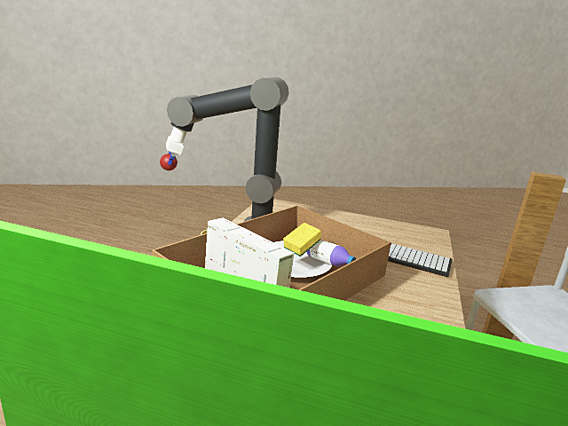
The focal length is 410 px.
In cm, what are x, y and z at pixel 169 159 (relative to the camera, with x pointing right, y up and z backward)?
(-44.2, 20.7, -159.3)

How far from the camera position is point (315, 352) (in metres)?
0.51

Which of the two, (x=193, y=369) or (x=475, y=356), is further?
(x=193, y=369)

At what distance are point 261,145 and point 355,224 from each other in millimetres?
551

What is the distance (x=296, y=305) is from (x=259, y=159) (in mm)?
1033

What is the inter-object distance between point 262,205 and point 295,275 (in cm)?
36.4

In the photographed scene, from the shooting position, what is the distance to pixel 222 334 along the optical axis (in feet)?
1.79

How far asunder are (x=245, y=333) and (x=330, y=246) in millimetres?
811

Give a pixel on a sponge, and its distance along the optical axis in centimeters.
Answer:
(302,239), 130.8 centimeters

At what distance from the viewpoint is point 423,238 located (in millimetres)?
1659

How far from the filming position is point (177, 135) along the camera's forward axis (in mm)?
1564

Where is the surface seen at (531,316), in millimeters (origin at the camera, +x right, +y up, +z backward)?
(916, -383, -1533)

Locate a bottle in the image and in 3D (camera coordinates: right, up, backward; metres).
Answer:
[330, 253], at (0.147, -0.127, -1.303)

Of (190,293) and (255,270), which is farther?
(255,270)

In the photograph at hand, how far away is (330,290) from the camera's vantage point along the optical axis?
111.3 centimetres

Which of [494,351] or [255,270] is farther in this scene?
[255,270]

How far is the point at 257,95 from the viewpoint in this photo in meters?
1.38

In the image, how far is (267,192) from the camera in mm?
1494

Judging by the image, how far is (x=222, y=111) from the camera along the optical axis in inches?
58.30
